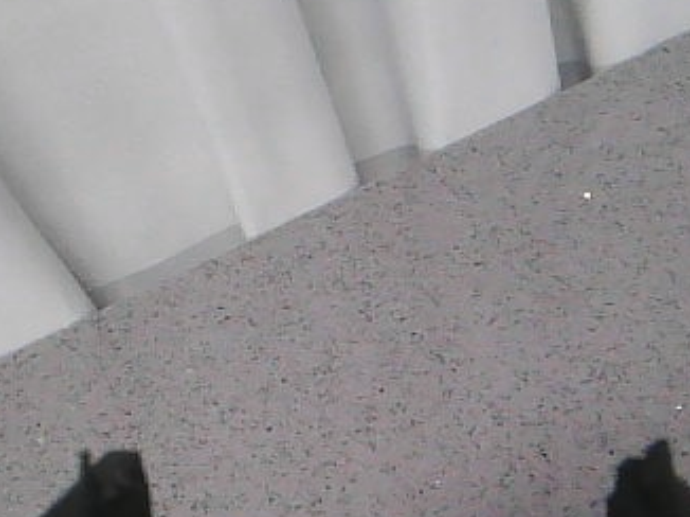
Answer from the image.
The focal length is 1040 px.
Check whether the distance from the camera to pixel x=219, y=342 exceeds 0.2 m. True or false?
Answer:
True
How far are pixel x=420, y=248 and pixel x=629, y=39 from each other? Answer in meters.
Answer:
The distance is about 0.18 m.
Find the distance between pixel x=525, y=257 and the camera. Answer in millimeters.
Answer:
Approximately 534 mm.
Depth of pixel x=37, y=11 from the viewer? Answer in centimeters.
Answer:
Roughly 44 cm from the viewpoint.
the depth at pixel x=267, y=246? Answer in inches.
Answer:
The depth is 22 in.
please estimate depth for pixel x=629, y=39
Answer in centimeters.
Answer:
Estimated at 59 cm.
